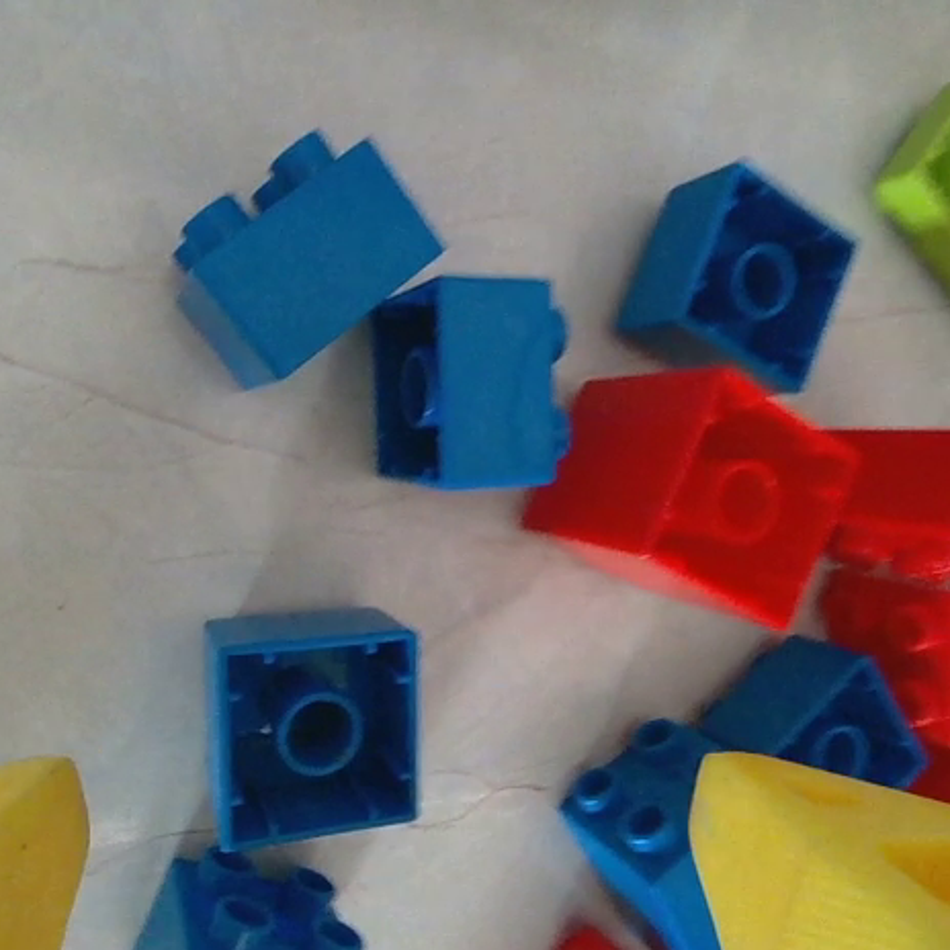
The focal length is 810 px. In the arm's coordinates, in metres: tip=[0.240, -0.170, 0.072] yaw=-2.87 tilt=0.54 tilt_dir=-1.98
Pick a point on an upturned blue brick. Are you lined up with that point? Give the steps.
Upturned blue brick: pixel (312, 721)
Where the gripper would land: (310, 714)
Gap right in the image ≈ 0.001 m
Gap up in the image ≈ -0.002 m
Image right, in the arm's axes = (cos(yaw), sin(yaw)) = (cos(-2.87), sin(-2.87)) = (-0.963, -0.268)
Image up, in the arm's axes = (-sin(yaw), cos(yaw)) = (0.268, -0.963)
Move = gap right * image right + gap up * image up = 0.001 * (-0.963, -0.268) + (-0.002) * (0.268, -0.963) = (-0.001, 0.002) m
Goal = tip + move = (0.240, -0.170) + (-0.001, 0.002) = (0.239, -0.168) m
Distance to move = sqrt((-0.001)^2 + 0.002^2) = 0.002 m
Lined up (within 0.02 m)? 0.002 < 0.02, so yes
